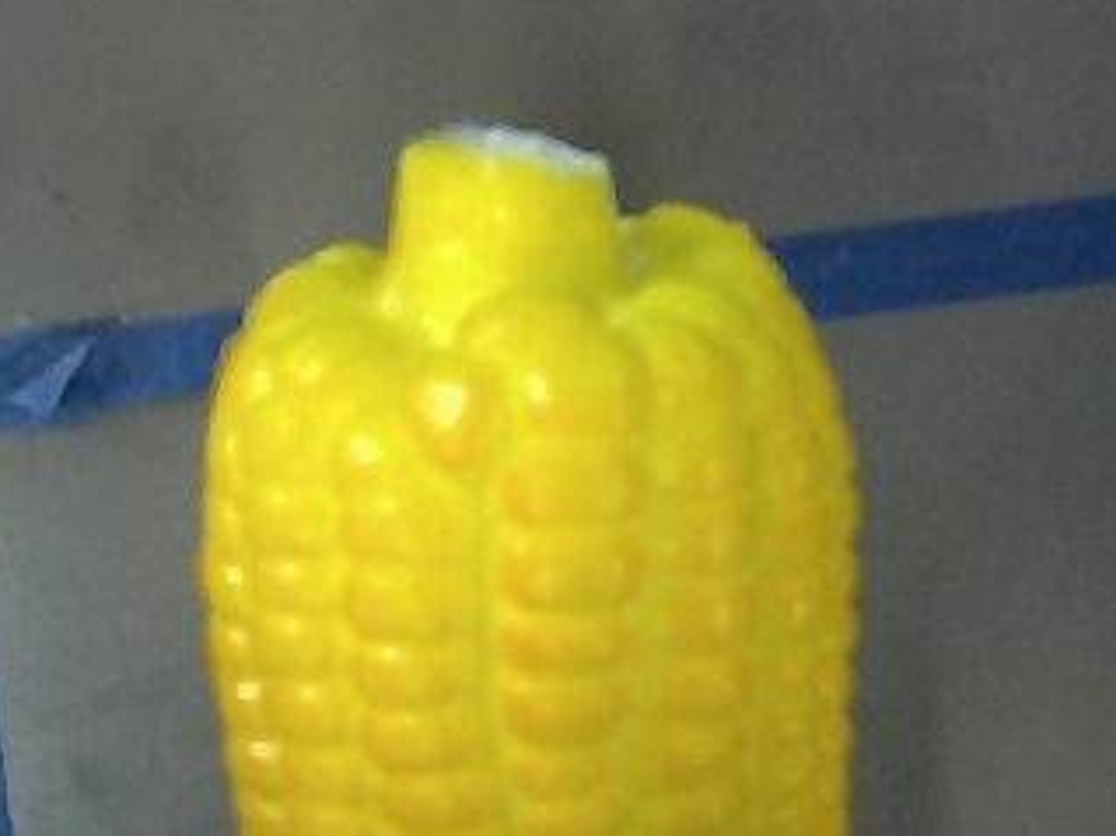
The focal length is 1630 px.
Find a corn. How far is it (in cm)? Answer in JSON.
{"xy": [533, 494], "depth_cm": 9.9}
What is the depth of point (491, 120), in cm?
17.8
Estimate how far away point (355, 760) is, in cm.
10.6
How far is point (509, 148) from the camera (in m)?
0.108
